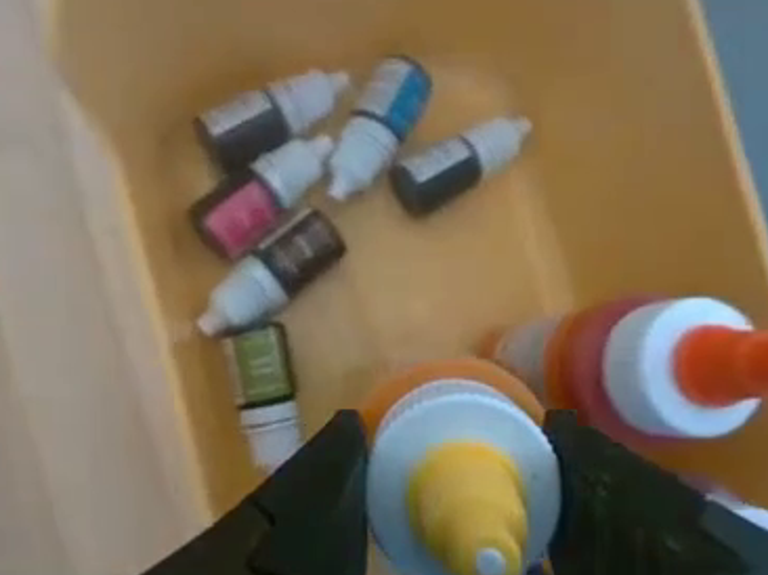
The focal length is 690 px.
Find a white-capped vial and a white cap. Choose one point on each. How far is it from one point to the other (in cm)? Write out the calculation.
White-capped vial: at (443, 173), depth ~ 20.8 cm
White cap: at (271, 424), depth ~ 19.4 cm
Difference across the image ~ 9.0 cm
Depth difference = 20.8 - 19.4 = 1.4 cm
Total distance = sqrt(difference across the image**2 + depth difference**2) = sqrt(9.0**2 + 1.4**2) = 9.1 cm
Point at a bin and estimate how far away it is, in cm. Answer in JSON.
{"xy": [555, 38], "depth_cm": 20.0}
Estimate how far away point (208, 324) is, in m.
0.20
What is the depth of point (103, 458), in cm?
20.3
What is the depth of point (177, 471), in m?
0.21
